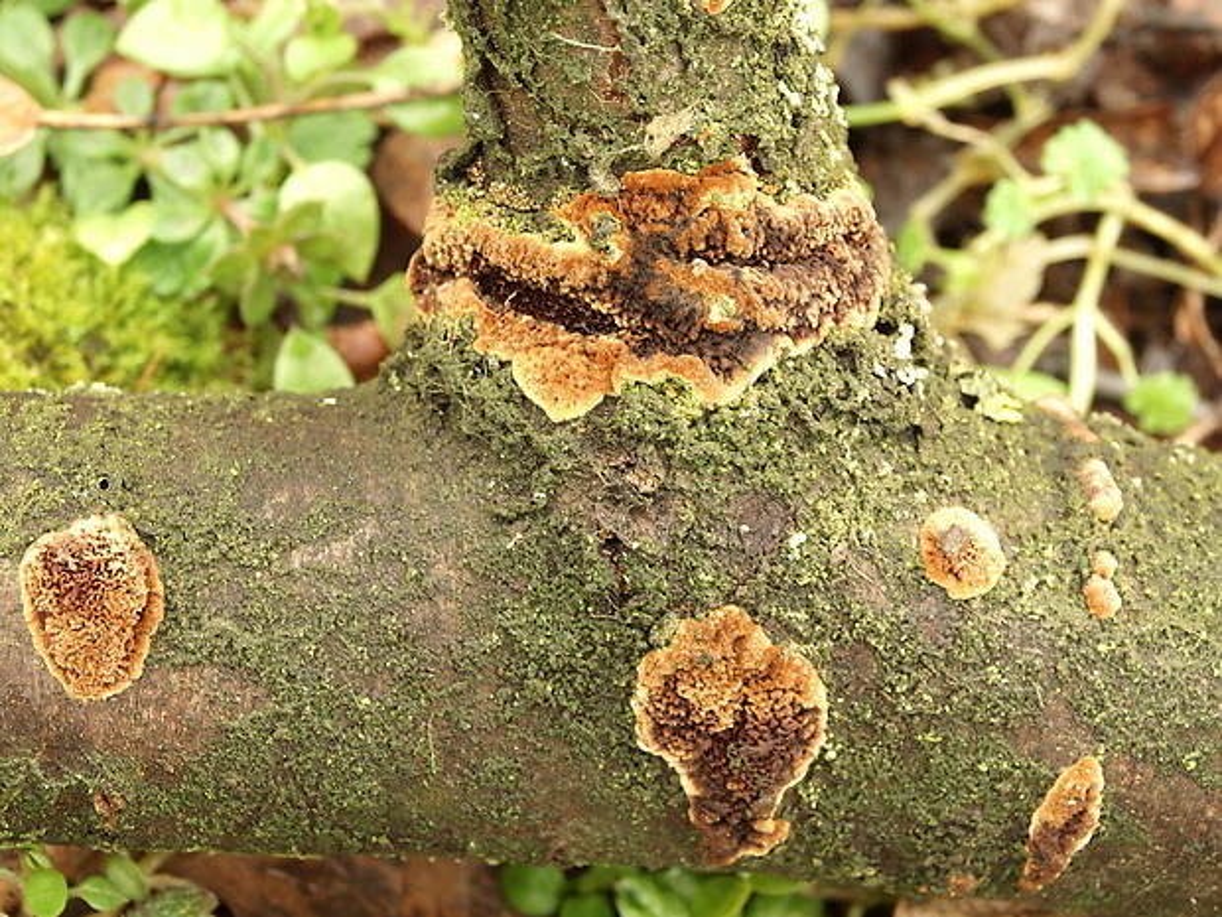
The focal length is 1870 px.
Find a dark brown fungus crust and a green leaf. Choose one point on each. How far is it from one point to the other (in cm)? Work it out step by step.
Dark brown fungus crust: at (657, 282), depth ≈ 18.2 cm
Green leaf: at (339, 210), depth ≈ 25.7 cm
Difference across the image ≈ 4.5 cm
Depth difference = 25.7 - 18.2 = 7.5 cm
Straight-line distance = sqrt(difference across the image^2 + depth difference^2) = sqrt(4.5^2 + 7.5^2) = 8.7 cm
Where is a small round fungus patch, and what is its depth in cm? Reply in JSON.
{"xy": [732, 726], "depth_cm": 18.6}
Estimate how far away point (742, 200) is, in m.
0.183
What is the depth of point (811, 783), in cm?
19.3
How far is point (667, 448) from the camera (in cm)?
18.4
